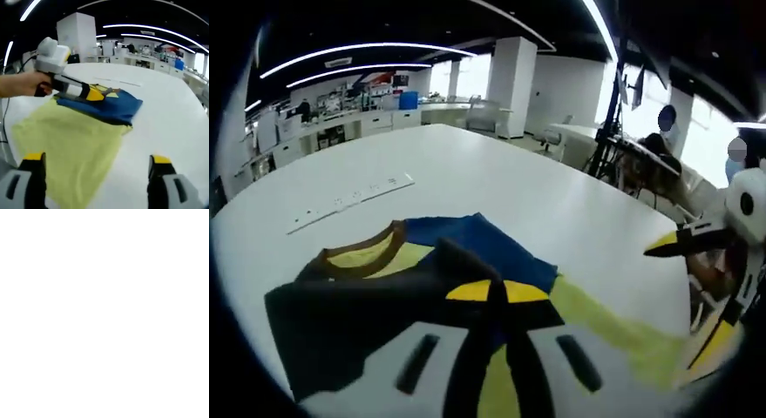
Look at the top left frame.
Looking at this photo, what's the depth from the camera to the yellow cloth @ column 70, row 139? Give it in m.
I'd say 0.196 m.
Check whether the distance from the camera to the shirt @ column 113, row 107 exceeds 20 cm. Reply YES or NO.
YES
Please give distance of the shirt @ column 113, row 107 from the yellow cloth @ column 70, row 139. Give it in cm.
That's roughly 16.5 cm.
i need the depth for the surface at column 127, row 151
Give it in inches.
About 6.6 in.
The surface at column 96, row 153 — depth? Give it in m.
Approximately 0.166 m.
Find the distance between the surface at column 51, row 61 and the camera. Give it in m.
It's about 0.143 m away.
